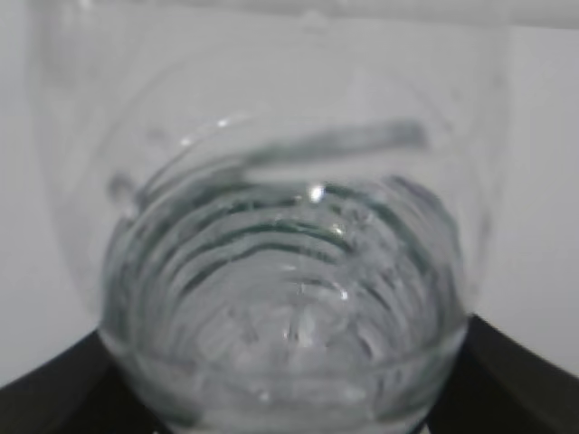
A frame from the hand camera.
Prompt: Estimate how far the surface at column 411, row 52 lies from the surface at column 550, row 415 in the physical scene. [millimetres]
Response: 309 millimetres

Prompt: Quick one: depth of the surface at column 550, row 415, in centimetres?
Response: 6.1 centimetres

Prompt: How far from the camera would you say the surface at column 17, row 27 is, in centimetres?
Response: 38.9 centimetres

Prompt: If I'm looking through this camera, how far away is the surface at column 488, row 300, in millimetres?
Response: 168 millimetres

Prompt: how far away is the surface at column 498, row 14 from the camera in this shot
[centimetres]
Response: 38.0 centimetres

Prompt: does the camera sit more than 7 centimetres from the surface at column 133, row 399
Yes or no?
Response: Yes

